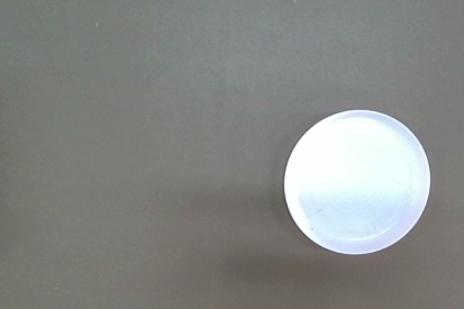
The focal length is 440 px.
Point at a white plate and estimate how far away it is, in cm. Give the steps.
Location: (358, 169)
Endpoints: (284, 182), (429, 182)
Span in pixels = 429 - 284 = 145 px
True span ≈ 18.5 cm
Depth = focal length · true span / span in pixels = 440 · 18.5 / 145 = 56.1 cm
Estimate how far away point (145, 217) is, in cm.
57.5
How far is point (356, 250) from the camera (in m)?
0.575
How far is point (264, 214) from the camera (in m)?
0.577
